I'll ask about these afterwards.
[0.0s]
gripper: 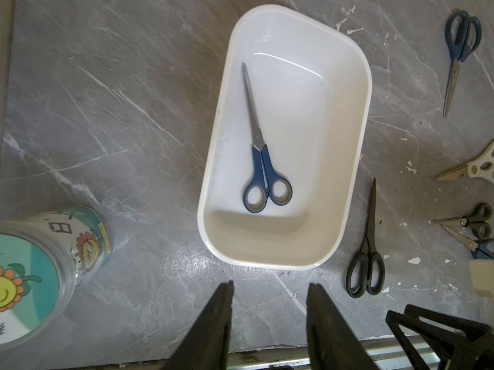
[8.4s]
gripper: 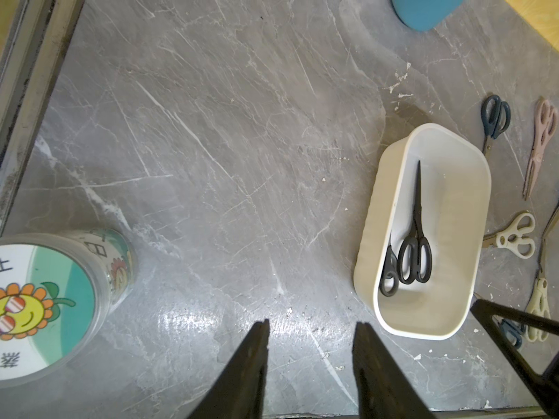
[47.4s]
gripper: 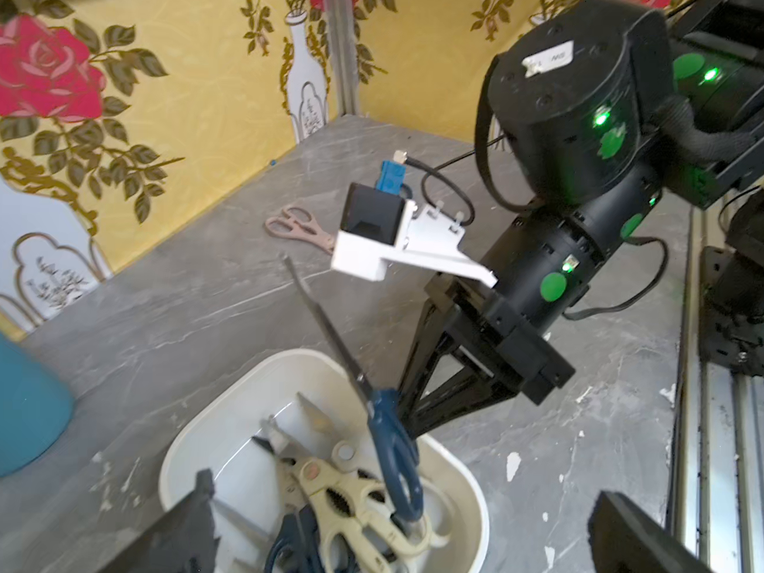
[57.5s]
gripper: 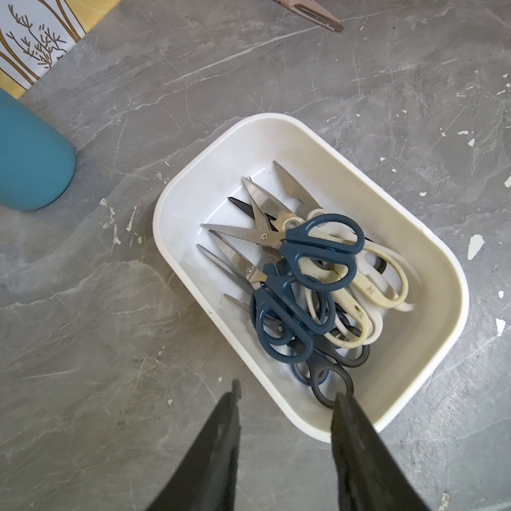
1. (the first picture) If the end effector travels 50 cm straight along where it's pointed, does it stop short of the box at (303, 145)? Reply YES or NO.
NO
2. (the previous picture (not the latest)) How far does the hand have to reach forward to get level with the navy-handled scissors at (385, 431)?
9.1 cm
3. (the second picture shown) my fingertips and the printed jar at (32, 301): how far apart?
17.1 cm
